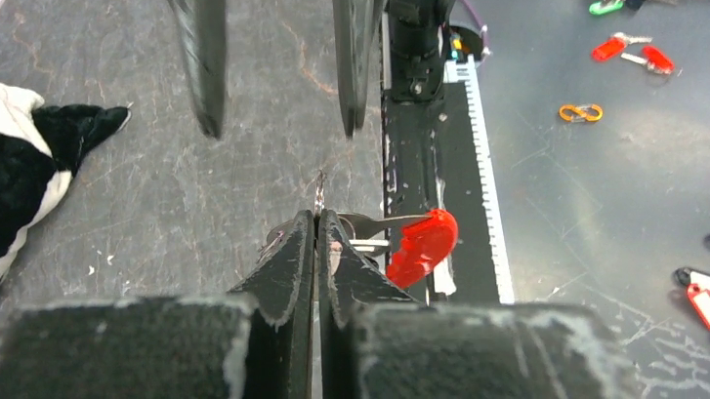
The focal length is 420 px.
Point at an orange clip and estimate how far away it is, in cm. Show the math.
Location: (572, 113)
Edges: (559, 112), (603, 112)
Size in the image = 603 − 559 = 44 px
Physical size ≈ 5.4 cm
Distance = focal length × physical size ÷ size in the image = 420 × 5.4 ÷ 44 = 51.5 cm
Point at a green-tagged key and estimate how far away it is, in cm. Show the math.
Location: (601, 8)
Edges: (589, 8), (621, 7)
Size in the image = √((621 − 589)² + (8 − 7)²) = 32 px
Physical size ≈ 4.5 cm
Distance = focal length × physical size ÷ size in the image = 420 × 4.5 ÷ 32 = 59.1 cm
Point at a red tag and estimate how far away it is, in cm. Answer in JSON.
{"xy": [432, 235], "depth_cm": 18.4}
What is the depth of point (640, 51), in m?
0.574
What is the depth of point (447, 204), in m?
0.493
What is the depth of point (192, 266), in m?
0.492
